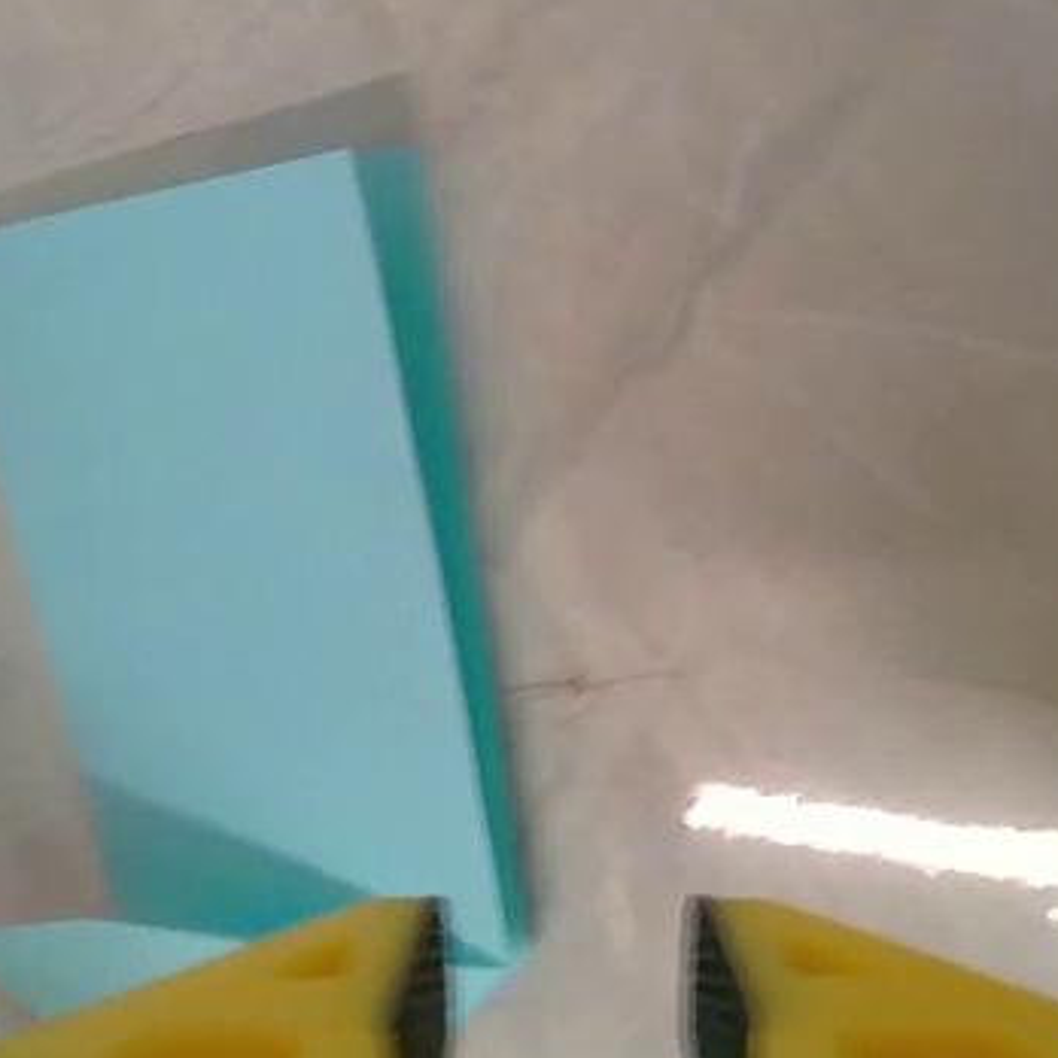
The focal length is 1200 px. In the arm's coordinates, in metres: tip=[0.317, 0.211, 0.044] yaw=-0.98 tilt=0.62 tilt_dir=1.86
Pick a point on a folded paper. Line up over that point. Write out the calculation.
Folded paper: pixel (232, 567)
Going straight down, the gripper lands at: (770, 768)
Gap right in the picture ≈ -0.081 m
Gap up in the picture ≈ 0.006 m
Picture right, in the arm's axes = (cos(yaw), sin(yaw)) = (cos(-0.98), sin(-0.98)) = (0.557, -0.830)
Picture up, in the arm's axes = (-sin(yaw), cos(yaw)) = (0.830, 0.557)
Move = gap right × picture right + gap up × picture up = -0.081 × (0.557, -0.830) + 0.006 × (0.830, 0.557) = (-0.040, 0.071) m
Goal = tip + move = (0.317, 0.211) + (-0.040, 0.071) = (0.277, 0.282) m
Length of the move = √((-0.040)² + 0.071²) = 0.081 m
Lined up before moving (within 0.02 m)? 0.081 ≥ 0.02, so no
